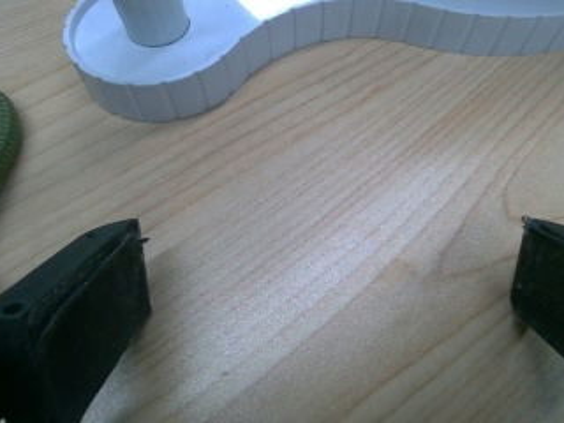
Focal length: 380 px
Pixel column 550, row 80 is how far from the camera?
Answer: 0.126m
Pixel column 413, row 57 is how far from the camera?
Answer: 0.132m
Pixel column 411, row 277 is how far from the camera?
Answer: 0.096m
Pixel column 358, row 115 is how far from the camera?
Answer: 0.120m
